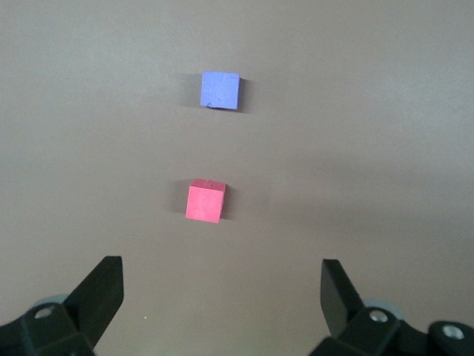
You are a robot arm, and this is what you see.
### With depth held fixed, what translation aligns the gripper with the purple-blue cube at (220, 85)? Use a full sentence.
The end effector points straight at the purple-blue cube at (220, 85) after shifting 0.029 meters to the left and 0.135 meters up.

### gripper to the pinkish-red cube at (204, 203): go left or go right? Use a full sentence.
The pinkish-red cube at (204, 203) is positioned to the gripper's left.

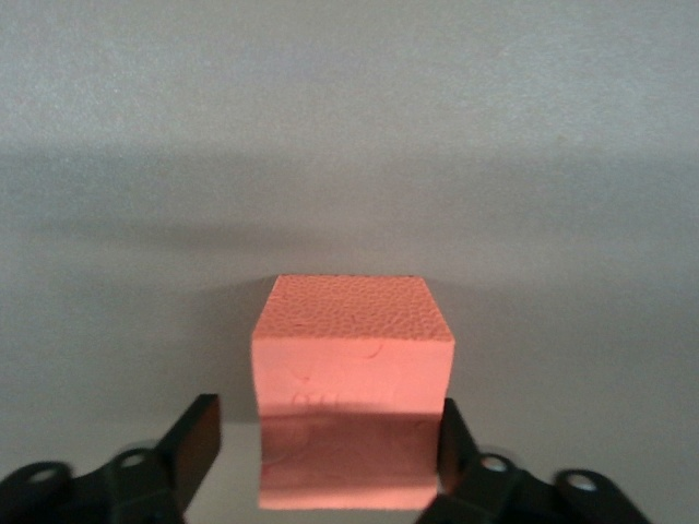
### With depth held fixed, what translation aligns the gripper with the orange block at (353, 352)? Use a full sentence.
The end effector points straight at the orange block after shifting 0.011 meters to the right and 0.042 meters up.

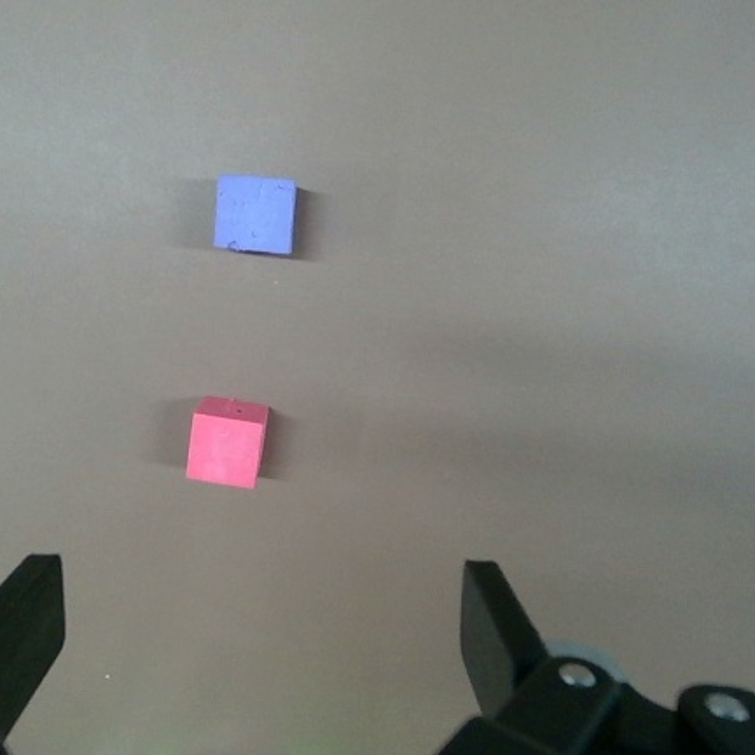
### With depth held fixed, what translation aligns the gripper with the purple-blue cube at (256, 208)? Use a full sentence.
The end effector points straight at the purple-blue cube at (256, 208) after shifting 0.030 meters to the left and 0.136 meters up.

